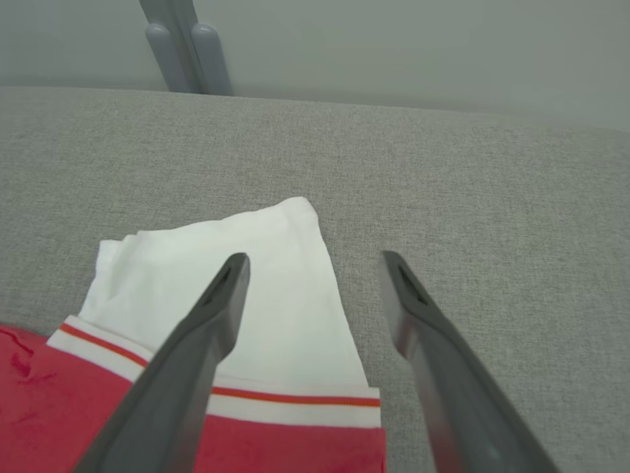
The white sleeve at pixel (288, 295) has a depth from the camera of 18.1 cm.
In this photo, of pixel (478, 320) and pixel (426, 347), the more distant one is pixel (478, 320).
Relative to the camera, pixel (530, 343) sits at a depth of 18.6 cm.
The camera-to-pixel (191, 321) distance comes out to 7.6 cm.
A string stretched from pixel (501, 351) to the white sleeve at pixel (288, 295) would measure 12.3 cm.
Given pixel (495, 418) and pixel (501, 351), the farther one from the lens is pixel (501, 351).
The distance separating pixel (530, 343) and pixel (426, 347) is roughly 15.3 cm.
